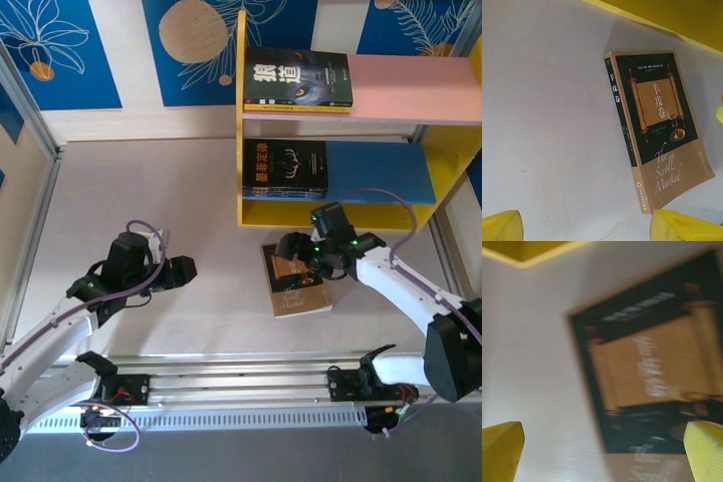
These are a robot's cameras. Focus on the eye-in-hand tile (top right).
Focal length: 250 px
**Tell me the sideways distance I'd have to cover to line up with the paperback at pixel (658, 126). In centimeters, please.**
10.1cm right

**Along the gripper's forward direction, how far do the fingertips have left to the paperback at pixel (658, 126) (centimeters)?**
Approximately 24.1cm

